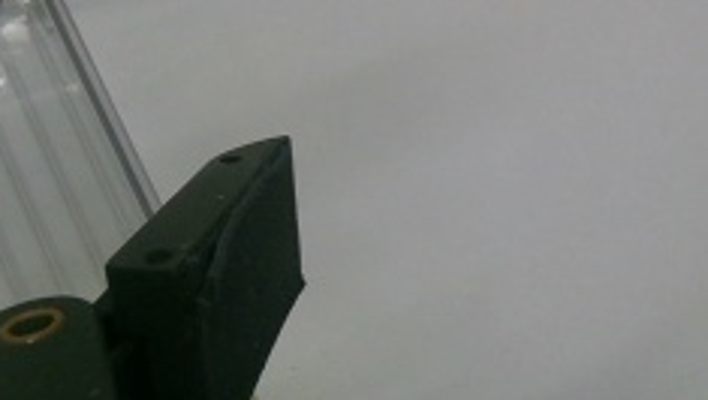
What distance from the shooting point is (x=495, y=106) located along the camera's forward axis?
0.236 metres

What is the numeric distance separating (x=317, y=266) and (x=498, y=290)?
0.195ft

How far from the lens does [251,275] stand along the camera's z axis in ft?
0.276

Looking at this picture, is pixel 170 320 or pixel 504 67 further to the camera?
pixel 504 67

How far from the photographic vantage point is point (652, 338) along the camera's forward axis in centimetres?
21.4

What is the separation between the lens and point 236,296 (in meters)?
0.080

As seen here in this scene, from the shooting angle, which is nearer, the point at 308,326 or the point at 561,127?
the point at 308,326

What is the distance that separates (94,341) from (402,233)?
15.3 centimetres

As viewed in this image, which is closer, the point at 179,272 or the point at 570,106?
the point at 179,272

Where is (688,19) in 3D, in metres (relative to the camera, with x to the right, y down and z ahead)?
(0.144, -0.078, 0.261)

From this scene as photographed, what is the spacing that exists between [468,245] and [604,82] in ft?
0.296

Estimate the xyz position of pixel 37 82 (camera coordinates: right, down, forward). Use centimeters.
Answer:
(-9.7, -3.7, 21.9)

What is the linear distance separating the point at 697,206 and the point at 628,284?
0.046 m

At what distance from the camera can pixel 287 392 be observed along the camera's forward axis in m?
0.198

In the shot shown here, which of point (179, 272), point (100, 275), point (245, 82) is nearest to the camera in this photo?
point (179, 272)

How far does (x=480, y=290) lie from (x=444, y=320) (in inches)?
0.63

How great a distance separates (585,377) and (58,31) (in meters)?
0.205

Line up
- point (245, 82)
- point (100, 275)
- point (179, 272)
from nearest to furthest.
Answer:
1. point (179, 272)
2. point (100, 275)
3. point (245, 82)

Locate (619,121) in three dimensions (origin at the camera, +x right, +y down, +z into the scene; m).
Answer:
(0.102, -0.030, 0.240)

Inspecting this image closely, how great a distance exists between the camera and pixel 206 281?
73mm

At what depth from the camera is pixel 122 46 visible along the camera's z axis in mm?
227

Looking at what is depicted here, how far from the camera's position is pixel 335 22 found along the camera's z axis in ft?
0.783

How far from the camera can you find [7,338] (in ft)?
0.231
